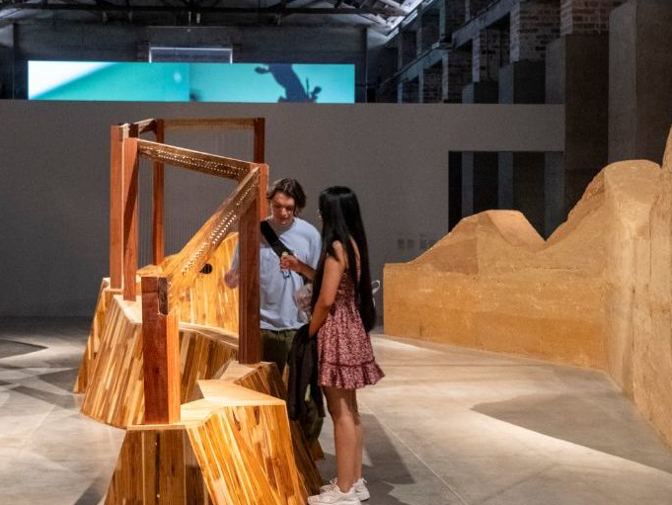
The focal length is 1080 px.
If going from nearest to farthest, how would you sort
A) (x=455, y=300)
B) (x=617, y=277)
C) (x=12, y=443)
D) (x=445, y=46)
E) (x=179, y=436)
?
(x=179, y=436) → (x=12, y=443) → (x=617, y=277) → (x=455, y=300) → (x=445, y=46)

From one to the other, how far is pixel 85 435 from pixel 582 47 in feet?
39.9

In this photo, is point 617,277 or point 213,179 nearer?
point 617,277

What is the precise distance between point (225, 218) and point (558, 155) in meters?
12.6

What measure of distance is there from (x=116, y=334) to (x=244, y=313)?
6.16 ft

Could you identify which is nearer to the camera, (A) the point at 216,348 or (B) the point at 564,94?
(A) the point at 216,348

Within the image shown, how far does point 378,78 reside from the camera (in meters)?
29.4

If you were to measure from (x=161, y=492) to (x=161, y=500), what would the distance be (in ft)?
0.08

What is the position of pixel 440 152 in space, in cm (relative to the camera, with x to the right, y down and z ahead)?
(141, -135, 1477)

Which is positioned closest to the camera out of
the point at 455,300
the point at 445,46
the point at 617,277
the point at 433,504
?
the point at 433,504

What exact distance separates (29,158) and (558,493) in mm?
10745

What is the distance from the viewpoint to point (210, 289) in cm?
739

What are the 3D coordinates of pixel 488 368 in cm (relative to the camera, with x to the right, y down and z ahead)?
(127, 96, 912)

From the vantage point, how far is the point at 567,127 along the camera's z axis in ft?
51.4

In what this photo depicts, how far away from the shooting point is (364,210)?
14.8 meters

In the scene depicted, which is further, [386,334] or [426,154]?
[426,154]

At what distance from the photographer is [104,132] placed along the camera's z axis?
1408cm

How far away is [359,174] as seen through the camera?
1461 cm

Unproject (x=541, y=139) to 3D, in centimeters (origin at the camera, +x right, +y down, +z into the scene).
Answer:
(287, -158, 1537)

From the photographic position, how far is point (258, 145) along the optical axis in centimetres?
728

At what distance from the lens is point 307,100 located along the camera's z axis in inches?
793

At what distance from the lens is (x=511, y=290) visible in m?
10.0

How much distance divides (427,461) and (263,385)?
1.44 meters
